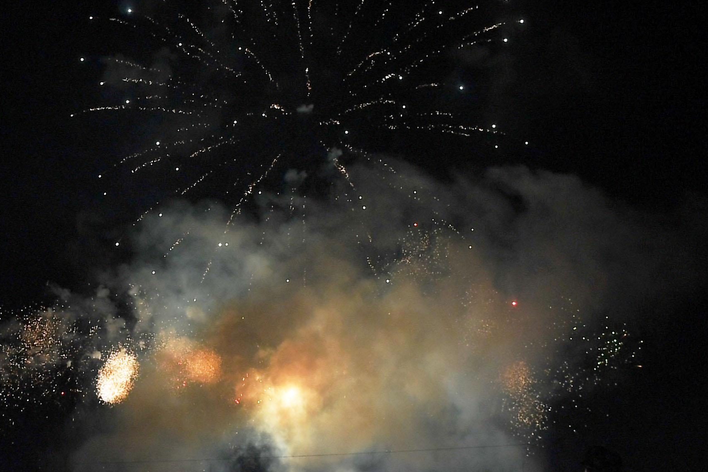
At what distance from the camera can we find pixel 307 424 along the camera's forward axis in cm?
5248

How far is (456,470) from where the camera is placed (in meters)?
55.5

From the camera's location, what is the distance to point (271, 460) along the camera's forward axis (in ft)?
179

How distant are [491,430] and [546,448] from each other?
12.6ft

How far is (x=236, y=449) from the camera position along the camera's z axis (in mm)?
55164

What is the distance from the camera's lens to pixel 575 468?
5298cm

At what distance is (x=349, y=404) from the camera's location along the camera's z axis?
51.7 m

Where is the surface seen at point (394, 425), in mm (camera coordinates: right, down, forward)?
(1816, 8832, 52546)

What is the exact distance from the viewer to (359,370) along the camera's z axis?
5086 centimetres

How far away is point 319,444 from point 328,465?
138cm

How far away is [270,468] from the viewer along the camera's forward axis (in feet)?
181

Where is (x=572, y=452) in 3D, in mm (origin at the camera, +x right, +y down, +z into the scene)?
(10361, 10393, 55209)

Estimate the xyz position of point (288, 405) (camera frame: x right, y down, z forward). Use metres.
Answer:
(-3.07, 7.87, 52.05)

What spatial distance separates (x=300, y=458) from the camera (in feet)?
177
